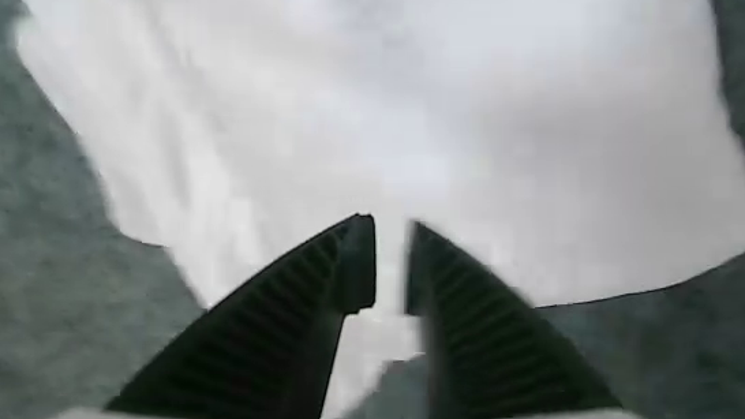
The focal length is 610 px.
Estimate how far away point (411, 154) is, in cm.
18.9
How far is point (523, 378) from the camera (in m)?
0.09
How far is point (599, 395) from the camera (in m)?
0.09
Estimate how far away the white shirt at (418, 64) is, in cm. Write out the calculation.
Real size: about 18.9 cm
Edge pixels: (75, 135), (710, 4)
Size in the image = sqrt((710 - 75)^2 + (135 - 4)^2) = 648 px
Distance from the camera = focal length * real size / size in the image = 610 * 18.9 / 648 = 17.8 cm
